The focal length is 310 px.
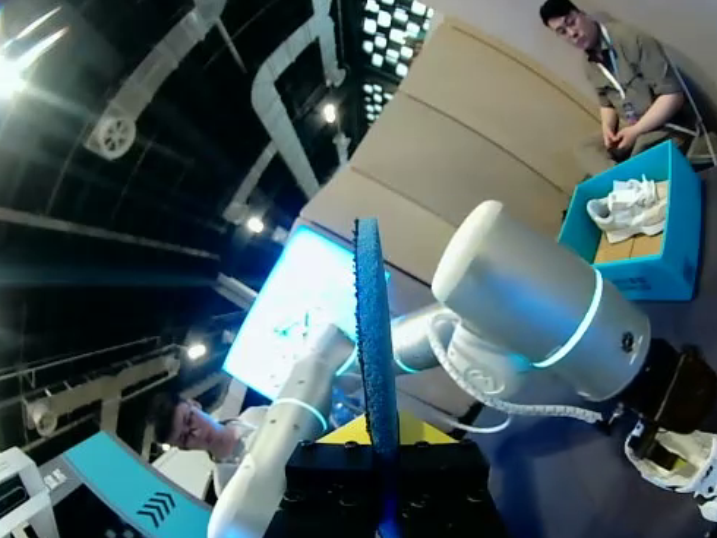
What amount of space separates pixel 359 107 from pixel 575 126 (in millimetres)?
4864

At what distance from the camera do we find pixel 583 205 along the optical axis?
2.246 ft

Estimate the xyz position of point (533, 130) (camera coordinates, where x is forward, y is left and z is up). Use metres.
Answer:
(2.108, -1.422, 1.208)

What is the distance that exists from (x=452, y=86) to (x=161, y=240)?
5.27 meters

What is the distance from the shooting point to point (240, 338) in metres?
1.76

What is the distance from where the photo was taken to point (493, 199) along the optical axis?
2267 millimetres

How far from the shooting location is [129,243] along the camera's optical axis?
420.6 cm

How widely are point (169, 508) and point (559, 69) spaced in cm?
398.8

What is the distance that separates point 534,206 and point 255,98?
4534 millimetres

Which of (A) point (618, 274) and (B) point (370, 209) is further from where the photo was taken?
(B) point (370, 209)

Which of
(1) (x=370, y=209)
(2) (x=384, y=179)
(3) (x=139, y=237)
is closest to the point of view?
(1) (x=370, y=209)

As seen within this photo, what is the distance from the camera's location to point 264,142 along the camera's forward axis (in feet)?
18.59

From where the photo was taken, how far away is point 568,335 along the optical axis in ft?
0.58

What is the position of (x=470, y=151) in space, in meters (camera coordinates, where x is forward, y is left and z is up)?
(2.265, -0.881, 0.976)

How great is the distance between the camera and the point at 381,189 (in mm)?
2311

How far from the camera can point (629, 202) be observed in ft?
1.57

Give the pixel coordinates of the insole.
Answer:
[372, 319]

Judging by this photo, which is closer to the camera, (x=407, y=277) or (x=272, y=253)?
(x=407, y=277)
